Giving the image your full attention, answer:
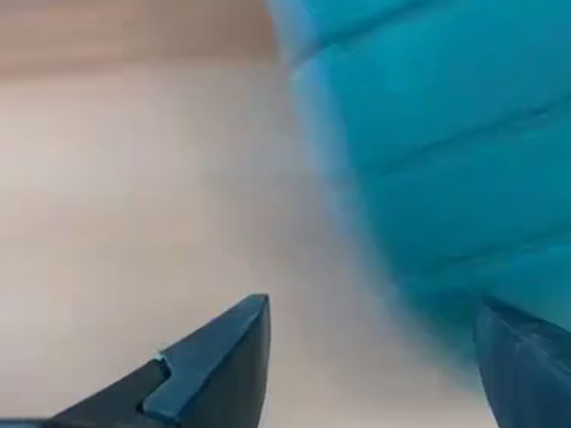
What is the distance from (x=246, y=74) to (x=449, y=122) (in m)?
0.078

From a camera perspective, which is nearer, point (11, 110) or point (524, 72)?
point (524, 72)

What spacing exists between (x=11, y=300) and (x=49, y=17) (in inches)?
3.35

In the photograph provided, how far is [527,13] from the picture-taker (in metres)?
0.096

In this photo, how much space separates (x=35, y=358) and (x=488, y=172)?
0.445ft

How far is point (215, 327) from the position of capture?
0.286 ft

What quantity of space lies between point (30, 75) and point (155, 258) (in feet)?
0.216

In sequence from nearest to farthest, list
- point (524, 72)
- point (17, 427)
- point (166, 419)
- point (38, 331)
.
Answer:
point (17, 427)
point (166, 419)
point (524, 72)
point (38, 331)

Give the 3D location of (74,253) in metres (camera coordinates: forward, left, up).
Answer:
(0.156, 0.063, -0.012)

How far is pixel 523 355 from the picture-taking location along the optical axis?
0.261ft

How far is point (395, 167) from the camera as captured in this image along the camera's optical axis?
11.2 centimetres

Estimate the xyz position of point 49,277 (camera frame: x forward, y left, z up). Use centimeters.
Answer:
(15.5, 7.0, -1.9)

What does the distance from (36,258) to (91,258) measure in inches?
0.60

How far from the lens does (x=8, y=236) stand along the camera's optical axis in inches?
6.08

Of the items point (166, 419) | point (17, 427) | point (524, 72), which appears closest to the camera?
point (17, 427)

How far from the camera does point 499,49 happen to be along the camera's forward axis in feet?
0.325

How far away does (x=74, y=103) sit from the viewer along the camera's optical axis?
0.521ft

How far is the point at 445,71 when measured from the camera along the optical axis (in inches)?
4.05

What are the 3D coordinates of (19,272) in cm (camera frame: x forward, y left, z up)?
(15.4, 7.8, -1.7)

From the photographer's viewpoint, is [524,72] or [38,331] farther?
[38,331]

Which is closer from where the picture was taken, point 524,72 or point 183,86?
point 524,72

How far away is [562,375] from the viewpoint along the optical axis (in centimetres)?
6.9
